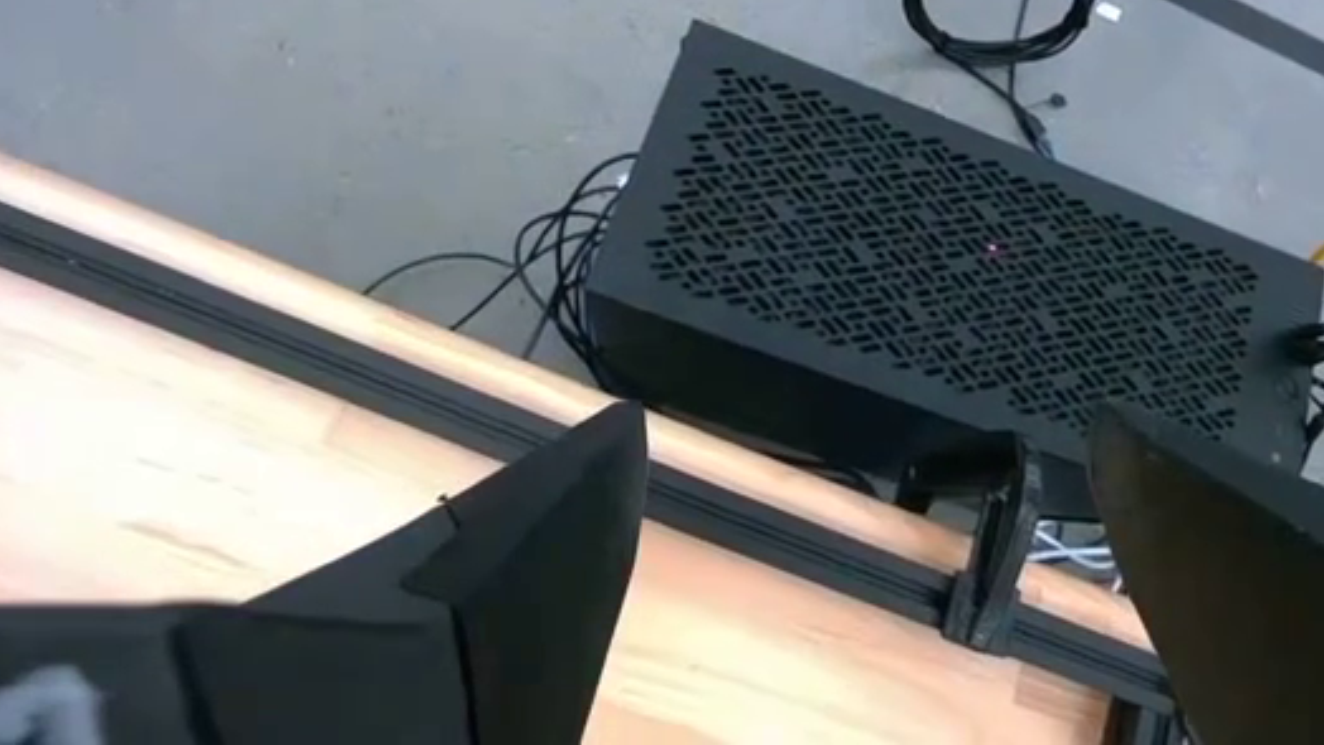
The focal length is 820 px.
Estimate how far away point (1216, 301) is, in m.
0.699
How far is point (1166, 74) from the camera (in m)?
1.478
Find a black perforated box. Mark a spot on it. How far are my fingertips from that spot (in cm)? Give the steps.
Where the fingertips would meet: at (865, 435), depth ~ 10.9 cm
Black perforated box: at (875, 286), depth ~ 64.5 cm
Ahead = object depth - fingertip depth = 64.5 - 10.9 = 53.6 cm
Right of the fingertips ~ 6.0 cm
Down from the fingertips ~ -2.6 cm
Total distance = sqrt(ahead**2 + right**2 + down**2) = sqrt(53.6**2 + 6.0**2 + (-2.6)**2) = 54.0 cm
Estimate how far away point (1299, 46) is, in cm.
154.9
